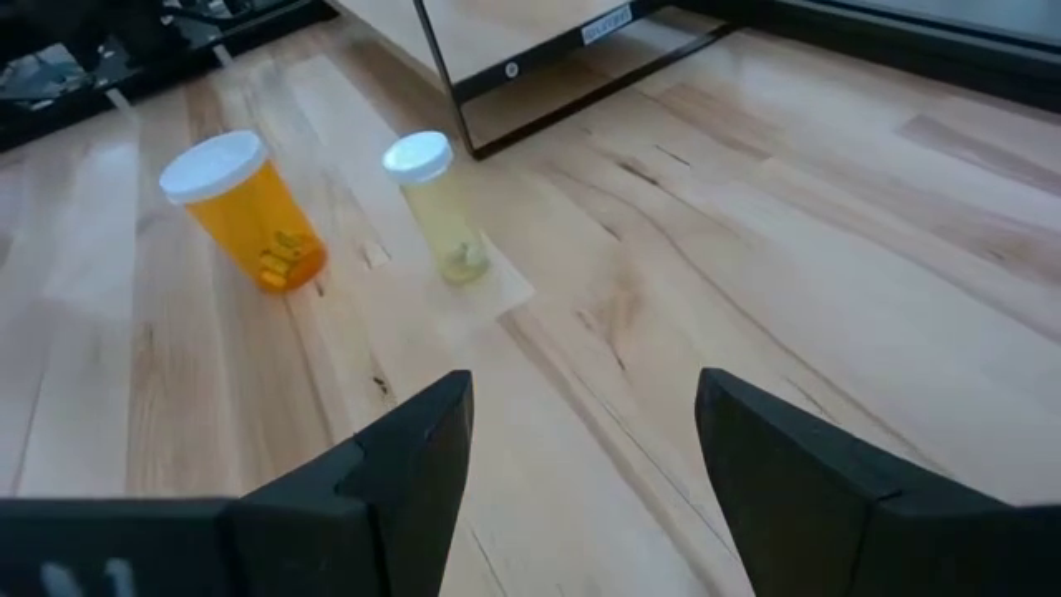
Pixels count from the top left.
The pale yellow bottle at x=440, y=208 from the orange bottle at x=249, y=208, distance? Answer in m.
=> Straight line: 0.088 m.
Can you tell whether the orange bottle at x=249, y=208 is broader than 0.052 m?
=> No
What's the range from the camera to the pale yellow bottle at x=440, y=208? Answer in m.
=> It's about 0.215 m away.
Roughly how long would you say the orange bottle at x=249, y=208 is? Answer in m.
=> 0.076 m, roughly.
